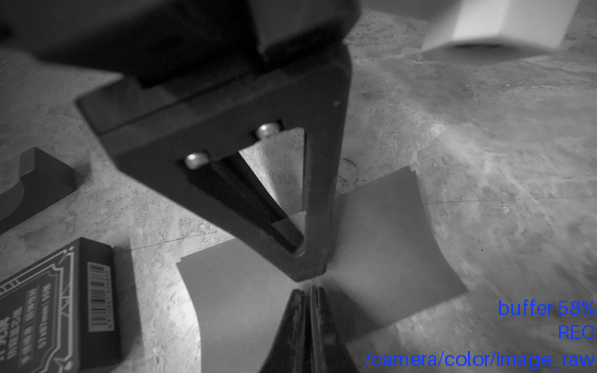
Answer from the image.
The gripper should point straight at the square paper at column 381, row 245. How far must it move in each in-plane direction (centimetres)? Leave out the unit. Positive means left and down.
-3.7, -1.7
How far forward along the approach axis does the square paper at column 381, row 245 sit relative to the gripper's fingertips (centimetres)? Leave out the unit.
1.7
